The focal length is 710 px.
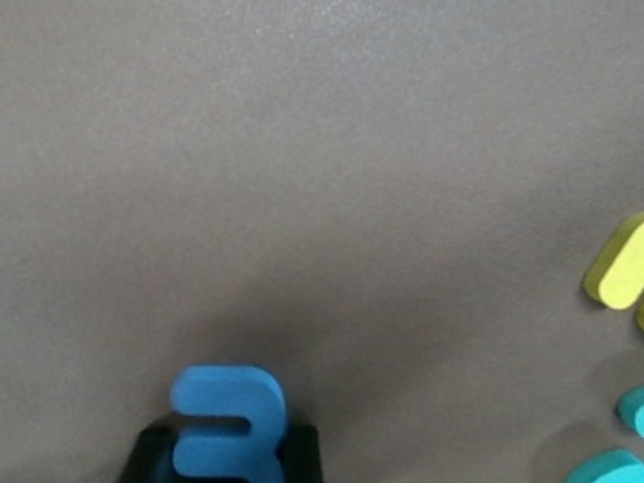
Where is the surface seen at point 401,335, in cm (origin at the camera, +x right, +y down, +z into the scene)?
(1.7, 2.0, 15.9)

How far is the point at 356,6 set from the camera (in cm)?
14.8

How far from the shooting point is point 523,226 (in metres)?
0.158

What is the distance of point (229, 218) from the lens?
0.497ft

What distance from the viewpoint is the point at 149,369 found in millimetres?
155

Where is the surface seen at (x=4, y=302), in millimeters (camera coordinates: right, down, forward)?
(-69, 13, 150)

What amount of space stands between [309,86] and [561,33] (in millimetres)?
56

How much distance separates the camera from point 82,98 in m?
0.145

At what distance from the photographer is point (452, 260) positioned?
157 mm

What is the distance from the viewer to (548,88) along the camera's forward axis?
15.4 centimetres

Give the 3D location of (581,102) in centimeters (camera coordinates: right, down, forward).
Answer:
(5.6, -3.0, 15.5)

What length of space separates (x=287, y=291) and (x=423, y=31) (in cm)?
6.3

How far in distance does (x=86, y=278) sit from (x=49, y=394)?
0.090 ft

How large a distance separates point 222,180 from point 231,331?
0.033m

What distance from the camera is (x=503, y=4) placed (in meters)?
0.150

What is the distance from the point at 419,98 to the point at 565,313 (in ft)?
0.189

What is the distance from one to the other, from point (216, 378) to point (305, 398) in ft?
0.070

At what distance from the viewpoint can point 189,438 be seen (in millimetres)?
150
